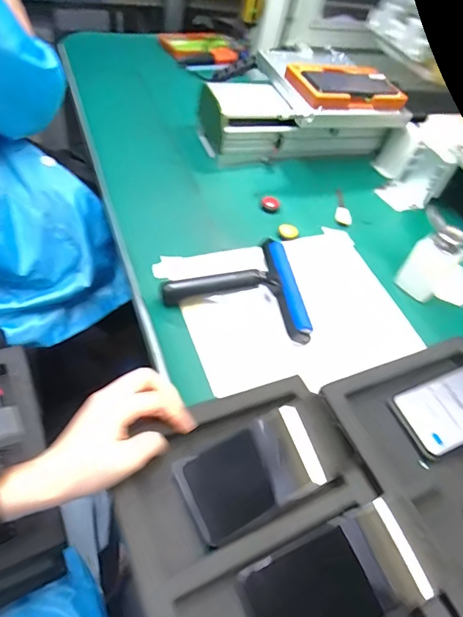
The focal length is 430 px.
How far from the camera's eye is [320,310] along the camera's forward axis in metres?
0.61

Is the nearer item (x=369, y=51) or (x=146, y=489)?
(x=146, y=489)

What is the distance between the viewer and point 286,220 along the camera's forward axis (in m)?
0.69

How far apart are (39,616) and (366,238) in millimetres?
652

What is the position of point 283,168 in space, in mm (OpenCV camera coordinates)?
(94, -252, 770)

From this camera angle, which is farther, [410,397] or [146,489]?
[410,397]

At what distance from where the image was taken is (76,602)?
460 millimetres

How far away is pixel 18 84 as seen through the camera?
57.4 cm

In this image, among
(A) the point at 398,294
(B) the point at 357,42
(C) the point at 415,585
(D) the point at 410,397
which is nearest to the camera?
(C) the point at 415,585

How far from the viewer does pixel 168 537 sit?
34.5cm

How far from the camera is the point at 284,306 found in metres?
0.54

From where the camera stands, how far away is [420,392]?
0.49m

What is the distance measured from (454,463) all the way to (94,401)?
14.70 inches

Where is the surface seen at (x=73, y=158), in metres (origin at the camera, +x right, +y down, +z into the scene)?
(-0.271, -0.257, 0.736)

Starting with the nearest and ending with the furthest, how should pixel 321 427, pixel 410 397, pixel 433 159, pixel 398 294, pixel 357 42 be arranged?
pixel 321 427 < pixel 410 397 < pixel 398 294 < pixel 433 159 < pixel 357 42

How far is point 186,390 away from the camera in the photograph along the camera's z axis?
48.5 centimetres

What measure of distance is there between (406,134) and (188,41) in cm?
62.8

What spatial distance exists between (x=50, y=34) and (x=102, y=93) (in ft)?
1.75

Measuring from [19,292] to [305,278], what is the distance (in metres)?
0.47

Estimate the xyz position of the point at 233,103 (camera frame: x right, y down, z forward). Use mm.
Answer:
(3, -379, 795)

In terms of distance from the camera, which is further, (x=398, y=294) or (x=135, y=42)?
(x=135, y=42)

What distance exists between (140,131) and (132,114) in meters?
0.06

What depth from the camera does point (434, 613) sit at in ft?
1.12
